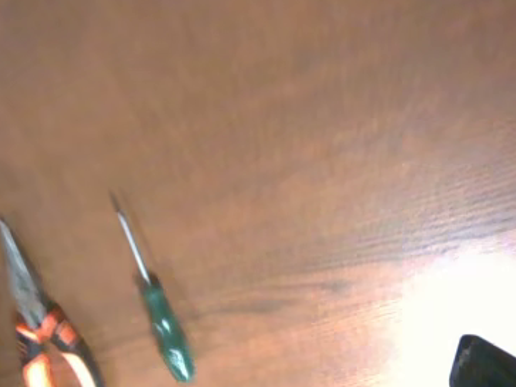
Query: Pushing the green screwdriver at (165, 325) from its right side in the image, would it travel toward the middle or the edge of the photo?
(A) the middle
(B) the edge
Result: B
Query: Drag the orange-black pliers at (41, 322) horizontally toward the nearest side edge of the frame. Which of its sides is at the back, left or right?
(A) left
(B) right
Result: B
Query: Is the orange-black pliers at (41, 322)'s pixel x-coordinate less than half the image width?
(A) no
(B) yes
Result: B
